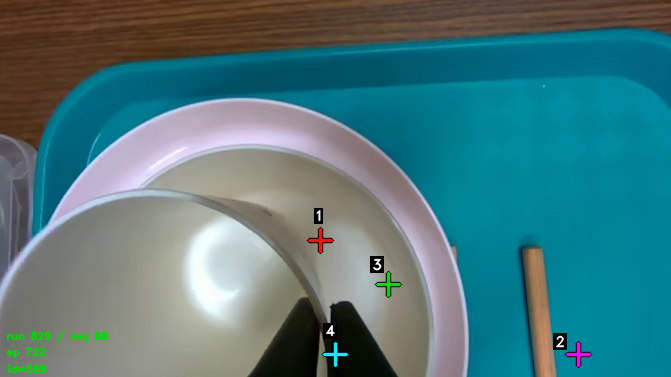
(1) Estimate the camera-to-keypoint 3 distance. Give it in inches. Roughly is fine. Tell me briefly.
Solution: The estimated depth of keypoint 3 from the camera is 6 in.
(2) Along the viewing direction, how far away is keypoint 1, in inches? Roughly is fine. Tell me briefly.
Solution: Keypoint 1 has a depth from the camera of 6 in.
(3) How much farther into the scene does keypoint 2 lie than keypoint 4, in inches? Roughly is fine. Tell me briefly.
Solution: Keypoint 2 is farther from the camera than keypoint 4 by 3 in.
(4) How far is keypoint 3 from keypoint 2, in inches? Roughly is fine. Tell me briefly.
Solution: The distance of keypoint 3 from keypoint 2 is about 3 in.
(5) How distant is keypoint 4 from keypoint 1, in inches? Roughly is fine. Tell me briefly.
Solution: The direct distance between keypoint 1 and keypoint 4 works out to 3 in.
